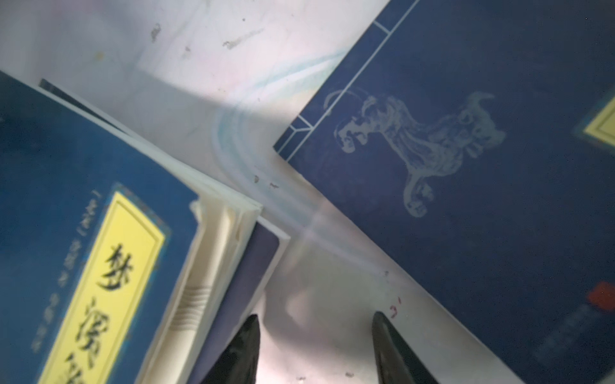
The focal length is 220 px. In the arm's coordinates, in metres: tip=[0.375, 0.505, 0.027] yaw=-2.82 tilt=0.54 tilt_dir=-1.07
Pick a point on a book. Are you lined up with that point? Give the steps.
Book: pixel (451, 136)
Going straight down, the gripper lands at: (309, 311)
Gap right in the picture ≈ 0.061 m
Gap up in the picture ≈ 0.075 m
Picture right, in the arm's axes = (cos(yaw), sin(yaw)) = (cos(-2.82), sin(-2.82)) = (-0.949, -0.316)
Picture up, in the arm's axes = (-sin(yaw), cos(yaw)) = (0.316, -0.949)
Move = gap right × picture right + gap up × picture up = 0.061 × (-0.949, -0.316) + 0.075 × (0.316, -0.949) = (-0.034, -0.090) m
Goal = tip + move = (0.375, 0.505) + (-0.034, -0.090) = (0.341, 0.415) m
Distance to move = √((-0.034)² + (-0.090)²) = 0.096 m
Lined up (within 0.02 m)? 0.096 ≥ 0.02, so no
